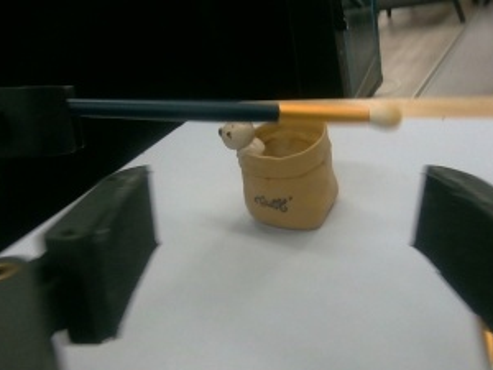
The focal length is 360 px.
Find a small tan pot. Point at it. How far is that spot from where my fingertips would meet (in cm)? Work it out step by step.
Where the fingertips would meet: pixel (289, 218), depth ≈ 11.2 cm
Small tan pot: pixel (288, 178), depth ≈ 28.1 cm
Forward = object depth - fingertip depth = 28.1 - 11.2 = 16.9 cm
Right of the fingertips ≈ 1.3 cm
Down from the fingertips ≈ -2.1 cm
Distance = √(forward² + right² + down²) = √(16.9² + 1.3² + (-2.1)²) = 17.1 cm
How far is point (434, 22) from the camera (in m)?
3.020
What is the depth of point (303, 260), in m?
0.286
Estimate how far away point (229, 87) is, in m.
1.478
